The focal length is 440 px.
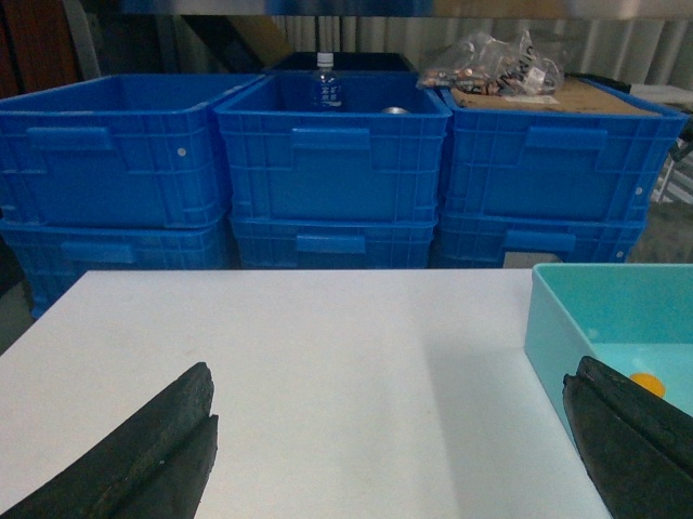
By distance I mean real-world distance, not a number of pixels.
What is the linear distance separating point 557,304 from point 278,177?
0.40 m

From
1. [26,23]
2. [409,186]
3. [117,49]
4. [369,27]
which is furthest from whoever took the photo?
[369,27]

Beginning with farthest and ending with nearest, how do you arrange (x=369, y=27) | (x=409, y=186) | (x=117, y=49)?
(x=369, y=27)
(x=117, y=49)
(x=409, y=186)

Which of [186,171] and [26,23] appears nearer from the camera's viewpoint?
[186,171]

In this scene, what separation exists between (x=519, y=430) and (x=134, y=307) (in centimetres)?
45.3

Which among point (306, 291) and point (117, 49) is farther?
point (117, 49)

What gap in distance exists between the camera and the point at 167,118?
0.53 metres

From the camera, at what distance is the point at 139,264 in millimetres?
626

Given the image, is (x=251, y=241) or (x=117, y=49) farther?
(x=117, y=49)

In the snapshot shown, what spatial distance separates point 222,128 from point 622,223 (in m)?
0.59

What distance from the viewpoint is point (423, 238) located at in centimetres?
65.2

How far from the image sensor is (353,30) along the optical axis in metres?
1.87

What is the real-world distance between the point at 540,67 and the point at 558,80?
2.23 inches

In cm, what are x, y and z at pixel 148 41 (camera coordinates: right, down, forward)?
(-52.1, -57.6, 109.4)

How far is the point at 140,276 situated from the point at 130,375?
0.20m

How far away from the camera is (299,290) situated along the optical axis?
574 mm

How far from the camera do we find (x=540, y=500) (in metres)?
0.33

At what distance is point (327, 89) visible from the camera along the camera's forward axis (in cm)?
83.9

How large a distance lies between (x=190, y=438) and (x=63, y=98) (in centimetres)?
81.3

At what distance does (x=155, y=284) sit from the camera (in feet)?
1.91

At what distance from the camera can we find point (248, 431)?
0.38 metres

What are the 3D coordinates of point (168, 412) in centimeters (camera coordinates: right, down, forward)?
(-3.5, 2.7, 8.1)

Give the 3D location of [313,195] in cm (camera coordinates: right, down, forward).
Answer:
(-6.1, -10.6, 62.0)
